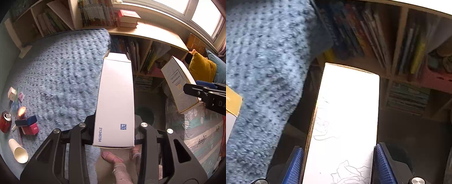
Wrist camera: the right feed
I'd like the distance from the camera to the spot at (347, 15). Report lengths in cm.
55.7

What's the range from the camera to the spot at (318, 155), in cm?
11.0

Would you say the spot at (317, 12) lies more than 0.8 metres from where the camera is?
No

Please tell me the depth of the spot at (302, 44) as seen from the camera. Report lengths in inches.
17.1

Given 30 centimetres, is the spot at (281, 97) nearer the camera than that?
No

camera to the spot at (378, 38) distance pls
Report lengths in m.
0.514

